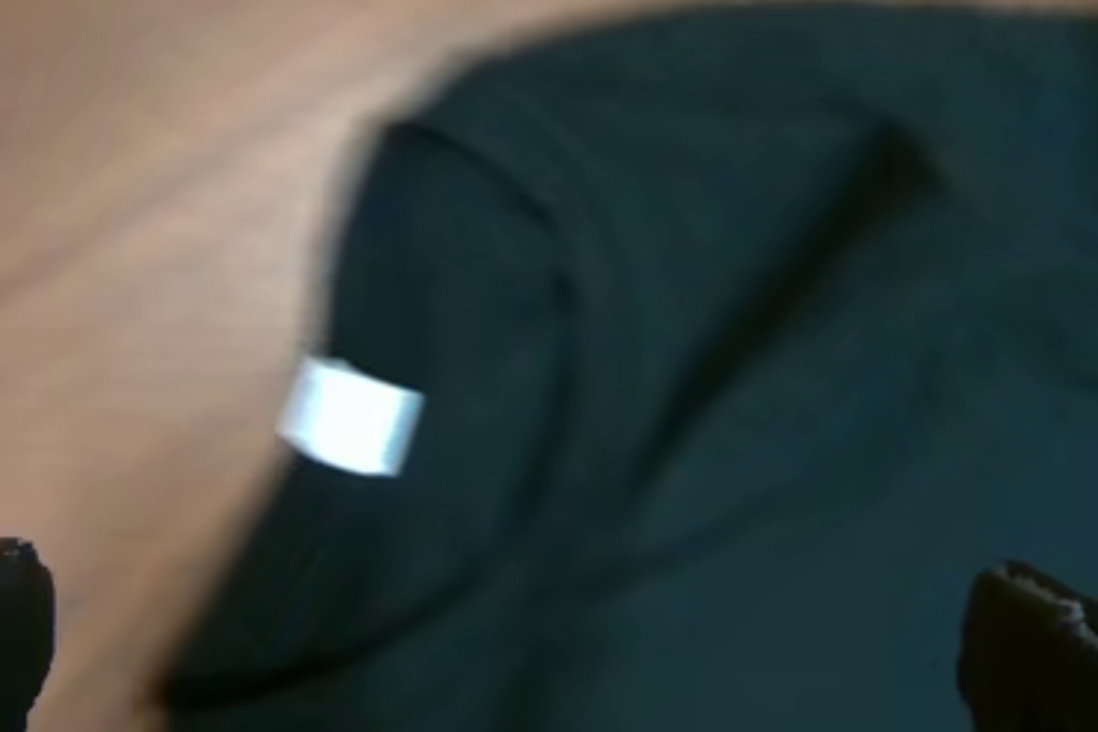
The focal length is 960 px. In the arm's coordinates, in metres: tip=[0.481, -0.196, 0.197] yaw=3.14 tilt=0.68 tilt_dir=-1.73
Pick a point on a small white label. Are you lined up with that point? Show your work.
Small white label: pixel (349, 417)
Where the gripper would land, going straight down: (423, 505)
Error right in the image ≈ -0.023 m
Error up in the image ≈ 0.026 m
Image right, in the arm's axes = (cos(yaw), sin(yaw)) = (cos(3.14), sin(3.14)) = (-1.000, 0.002)
Image up, in the arm's axes = (-sin(yaw), cos(yaw)) = (-0.002, -1.000)
Move = error right * image right + error up * image up = -0.023 * (-1.000, 0.002) + 0.026 * (-0.002, -1.000) = (0.023, -0.026) m
New position = tip + move = (0.481, -0.196) + (0.023, -0.026) = (0.504, -0.222) m
Length of the move = sqrt(0.023^2 + (-0.026)^2) = 0.035 m
Lined up (within 0.02 m)? 0.035 >= 0.02, so no
